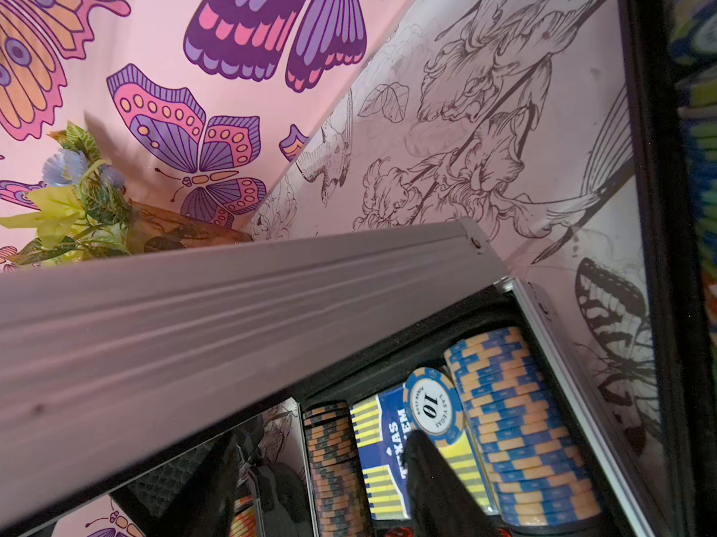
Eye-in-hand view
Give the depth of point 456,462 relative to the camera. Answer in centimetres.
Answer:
Its depth is about 18.4 cm.
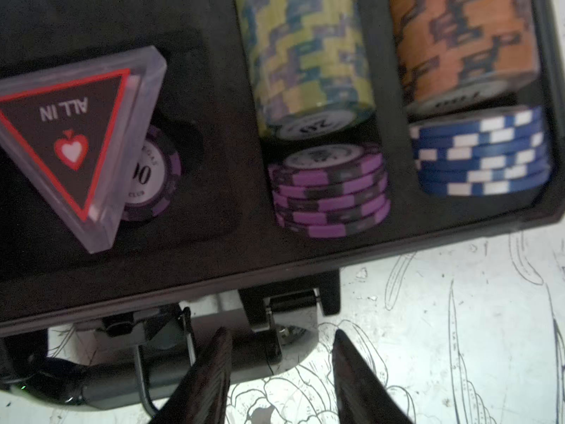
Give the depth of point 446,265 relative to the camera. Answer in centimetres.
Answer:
Its depth is about 13.6 cm.
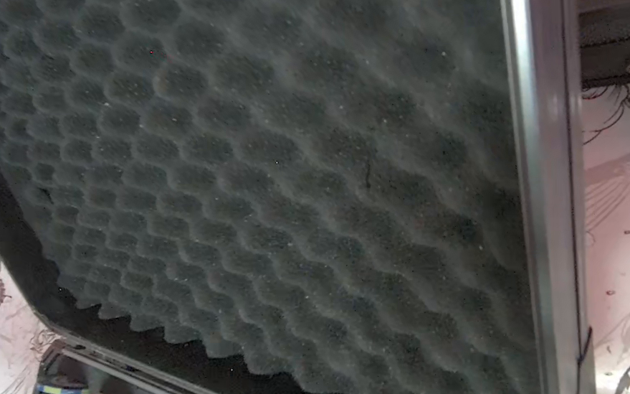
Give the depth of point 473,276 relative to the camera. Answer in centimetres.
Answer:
Its depth is about 14.2 cm.
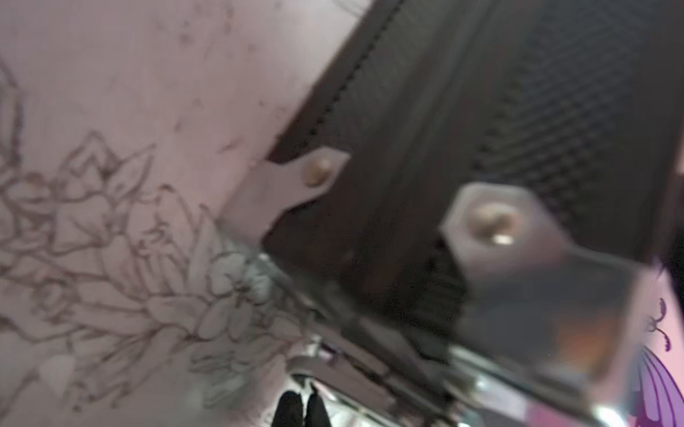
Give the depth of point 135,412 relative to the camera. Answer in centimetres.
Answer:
Its depth is about 6.9 cm.
